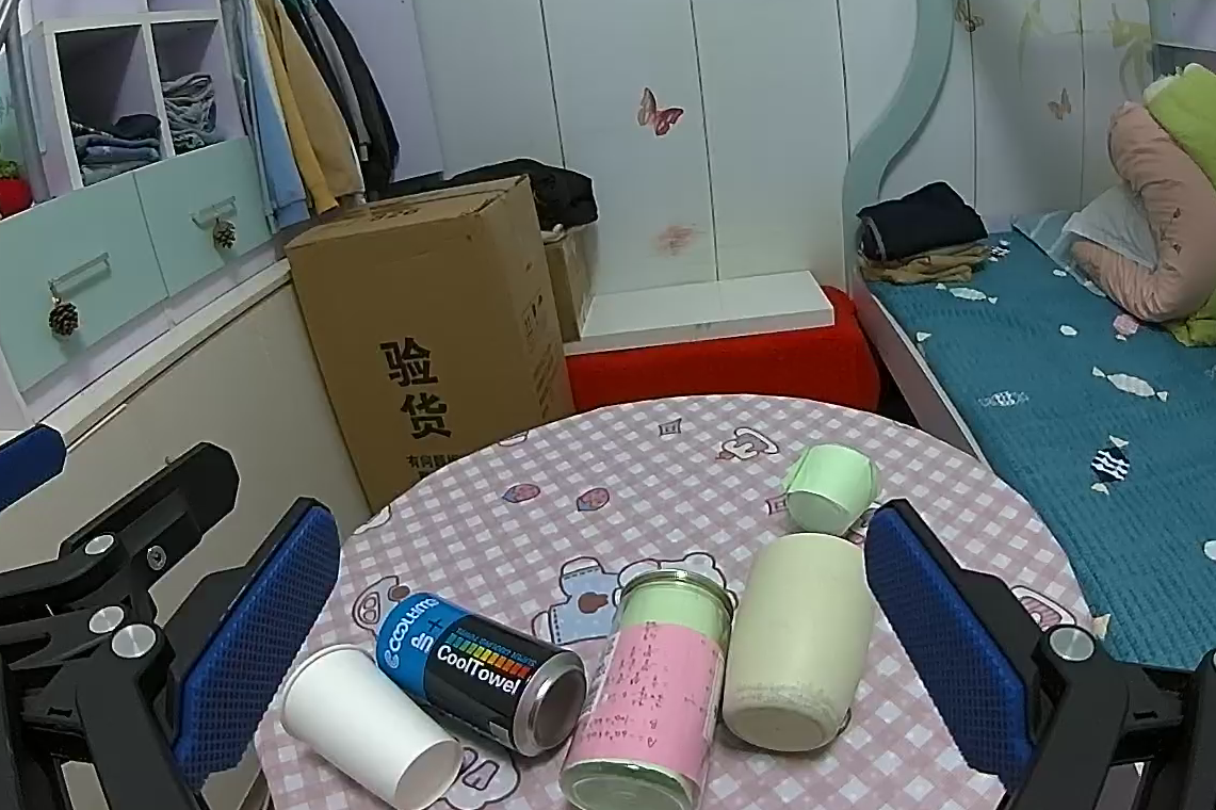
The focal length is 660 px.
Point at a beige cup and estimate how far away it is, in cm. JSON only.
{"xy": [808, 612], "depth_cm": 30.1}
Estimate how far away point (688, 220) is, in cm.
183.2
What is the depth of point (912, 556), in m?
0.090
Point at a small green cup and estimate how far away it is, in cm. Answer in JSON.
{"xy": [831, 482], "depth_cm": 42.4}
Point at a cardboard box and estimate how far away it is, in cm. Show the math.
Position in the image: (571, 250)
Edge pixels: (564, 341), (570, 229)
Apparent size = √((570 - 564)² + (341 - 229)²) = 112 px
Physical size ≈ 29.1 cm
Depth = focal length × physical size / apparent size = 660 × 29.1 / 112 = 171.5 cm
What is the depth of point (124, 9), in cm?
91.5
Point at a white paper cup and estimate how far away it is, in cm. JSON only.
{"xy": [345, 708], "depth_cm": 28.9}
